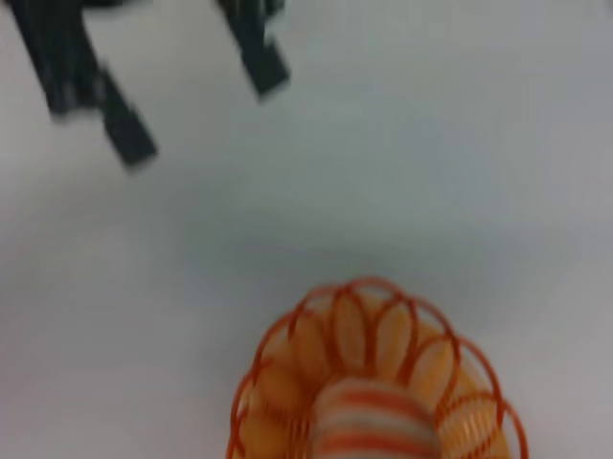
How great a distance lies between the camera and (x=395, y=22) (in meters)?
0.441

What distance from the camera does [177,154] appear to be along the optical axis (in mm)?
364

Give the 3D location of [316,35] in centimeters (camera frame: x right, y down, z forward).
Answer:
(0.3, -14.3, 42.5)

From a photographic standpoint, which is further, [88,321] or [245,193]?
[245,193]

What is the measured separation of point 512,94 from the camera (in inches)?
16.63

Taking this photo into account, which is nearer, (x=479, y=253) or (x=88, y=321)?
(x=88, y=321)

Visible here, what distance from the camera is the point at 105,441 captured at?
28.2cm

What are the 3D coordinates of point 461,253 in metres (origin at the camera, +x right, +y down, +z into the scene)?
(0.091, 0.014, 0.355)

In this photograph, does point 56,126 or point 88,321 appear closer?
point 88,321

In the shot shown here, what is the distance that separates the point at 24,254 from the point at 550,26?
0.411m

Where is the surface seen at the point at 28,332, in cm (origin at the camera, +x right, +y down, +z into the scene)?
(-14.7, 5.2, 30.2)

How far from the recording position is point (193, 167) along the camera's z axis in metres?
0.361

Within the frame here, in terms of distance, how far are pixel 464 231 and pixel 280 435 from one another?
16.8cm

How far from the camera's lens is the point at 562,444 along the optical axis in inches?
12.08

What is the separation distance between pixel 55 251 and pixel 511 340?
0.261 metres

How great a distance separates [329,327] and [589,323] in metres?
0.157

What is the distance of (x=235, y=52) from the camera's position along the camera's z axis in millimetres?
409

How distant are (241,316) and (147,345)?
5.1 centimetres

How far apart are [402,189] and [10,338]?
0.239 m

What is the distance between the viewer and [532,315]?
13.43 inches

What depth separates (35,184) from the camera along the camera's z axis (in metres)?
0.342
